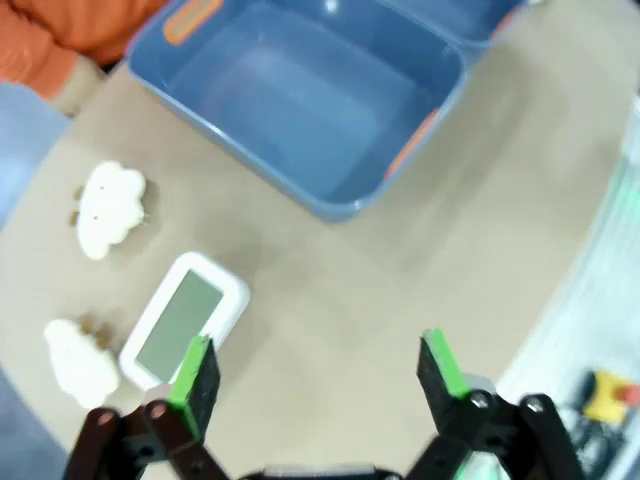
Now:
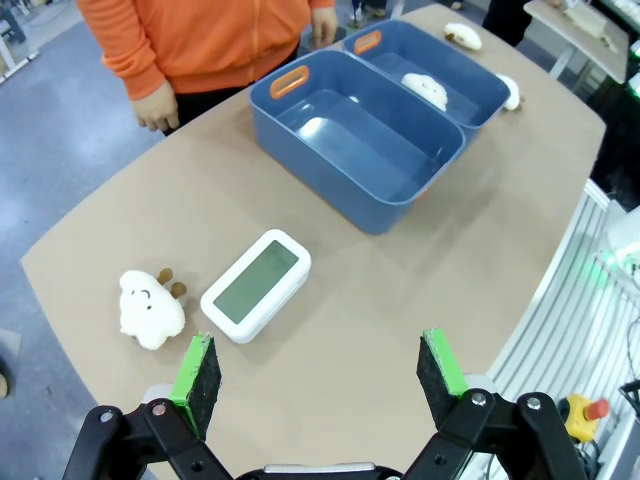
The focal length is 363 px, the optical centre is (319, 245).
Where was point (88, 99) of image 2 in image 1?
hidden
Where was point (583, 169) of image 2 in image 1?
[629, 85]
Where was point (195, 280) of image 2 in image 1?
[122, 317]
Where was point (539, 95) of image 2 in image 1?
out of view
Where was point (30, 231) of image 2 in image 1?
hidden
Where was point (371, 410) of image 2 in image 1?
[346, 452]
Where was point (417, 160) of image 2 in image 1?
[399, 93]
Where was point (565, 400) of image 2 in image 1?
[593, 374]
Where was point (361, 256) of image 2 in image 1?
[322, 256]
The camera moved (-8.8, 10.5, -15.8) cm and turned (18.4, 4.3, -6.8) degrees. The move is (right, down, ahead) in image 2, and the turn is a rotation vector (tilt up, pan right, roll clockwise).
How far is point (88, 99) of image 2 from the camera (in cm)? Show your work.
Match in image 1: hidden, so can't triangulate
Depth by eye: about 176.7 cm
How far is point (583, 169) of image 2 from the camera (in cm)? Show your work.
Match in image 1: (629, 85)
Lens distortion: too large to triangulate
Depth by eye: about 62.8 cm
